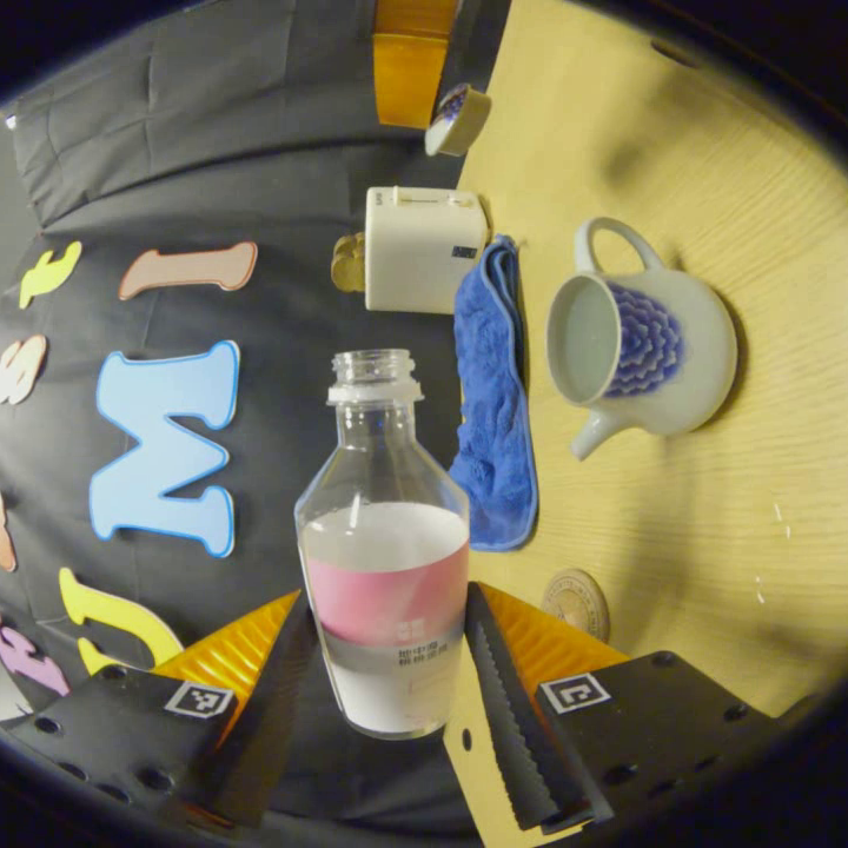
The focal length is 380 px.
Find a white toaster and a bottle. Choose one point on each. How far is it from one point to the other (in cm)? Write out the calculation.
White toaster: at (424, 222), depth ≈ 40.1 cm
Bottle: at (382, 508), depth ≈ 10.9 cm
Gap in the image plane ≈ 32.4 cm
Depth gap = 40.1 − 10.9 = 29.2 cm
Distance = √(gap in the image plane² + depth gap²) = √(32.4² + 29.2²) = 43.6 cm
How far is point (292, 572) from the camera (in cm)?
50.4
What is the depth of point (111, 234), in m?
0.494
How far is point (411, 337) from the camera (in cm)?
57.2
